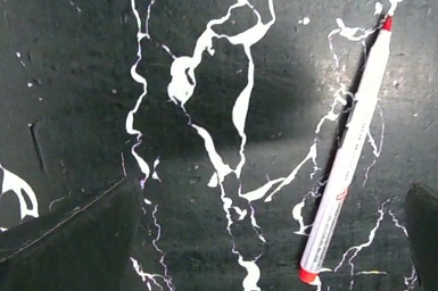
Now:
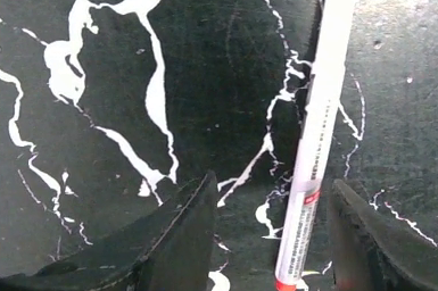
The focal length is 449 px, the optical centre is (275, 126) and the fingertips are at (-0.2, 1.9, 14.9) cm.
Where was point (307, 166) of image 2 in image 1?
[343, 169]
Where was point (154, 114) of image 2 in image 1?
[236, 119]
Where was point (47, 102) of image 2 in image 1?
[161, 101]
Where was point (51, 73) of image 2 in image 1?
[172, 79]
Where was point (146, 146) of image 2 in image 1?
[224, 144]
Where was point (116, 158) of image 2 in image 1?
[200, 152]
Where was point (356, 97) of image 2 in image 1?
[379, 123]
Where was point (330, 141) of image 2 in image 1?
[360, 153]
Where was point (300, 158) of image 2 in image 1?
[337, 165]
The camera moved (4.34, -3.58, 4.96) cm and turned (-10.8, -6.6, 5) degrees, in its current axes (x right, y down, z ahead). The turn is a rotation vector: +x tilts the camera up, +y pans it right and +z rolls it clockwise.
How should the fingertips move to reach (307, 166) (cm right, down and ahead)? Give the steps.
In image 1: (343, 169)
Lens distortion: small
Corrected for the turn = (343, 169) rotated by (10.8, 6.6, -5) degrees = (397, 76)
Disparity in x = 397 − 307 = 90 px
Pixels from centre = 397 − 275 = 122 px
Depth = (focal length × move right − pixels from centre × move ahead) ÷ disparity = (449 × 4.34 − 122 × 4.96) ÷ 90 = (1948.66 − 605.12) ÷ 90 = 1343.54 ÷ 90 = 14.9 cm
Right of the camera = (x − centre x) × depth ÷ focal length = (307 − 275) × 14.9 ÷ 449 = 1.1 cm
Down from the camera = (y − centre y) × depth ÷ focal length = (166 − 126) × 14.9 ÷ 449 = 1.3 cm
From the fingertips = (right, down, depth) − fingertips = (1.1, 1.3, 14.9) − (-0.2, 1.9, 14.9) = (1.3, -0.6, 0.0) cm
Would the fingertips close on that exact spot? yes
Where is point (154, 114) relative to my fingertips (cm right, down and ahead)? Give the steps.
In image 1: (236, 119)
Lens distortion: small
Corrected for the turn = (236, 119) rotated by (10.8, 6.6, -5) degrees = (283, 35)
Disparity in x = 283 − 154 = 129 px
Pixels from centre = 283 − 275 = 8 px
Depth = (focal length × move right − pixels from centre × move ahead) ÷ disparity = (449 × 4.34 − 8 × 4.96) ÷ 129 = (1948.66 − 39.68) ÷ 129 = 1908.98 ÷ 129 = 14.8 cm
Right of the camera = (x − centre x) × depth ÷ focal length = (154 − 275) × 14.8 ÷ 449 = -4.0 cm
Down from the camera = (y − centre y) × depth ÷ focal length = (114 − 126) × 14.8 ÷ 449 = -0.4 cm
From the fingertips = (right, down, depth) − fingertips = (-4.0, -0.4, 14.8) − (-0.2, 1.9, 14.9) = (-3.8, -2.3, -0.1) cm
Would the fingertips close on that exact spot? no
